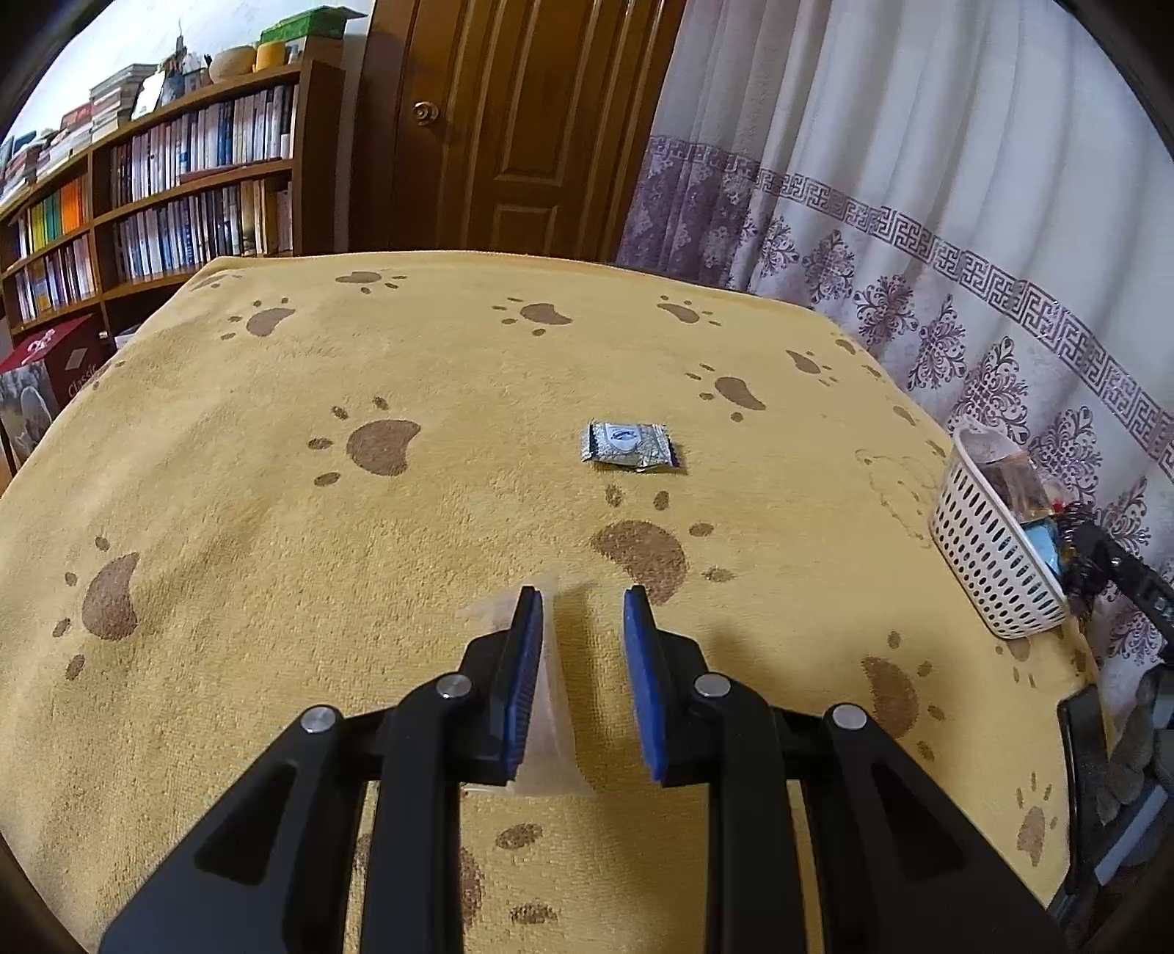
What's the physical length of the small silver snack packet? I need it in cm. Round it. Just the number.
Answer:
5
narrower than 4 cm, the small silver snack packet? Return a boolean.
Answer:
true
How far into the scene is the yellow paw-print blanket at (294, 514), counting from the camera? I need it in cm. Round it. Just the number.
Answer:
17
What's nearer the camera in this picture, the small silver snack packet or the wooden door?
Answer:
small silver snack packet
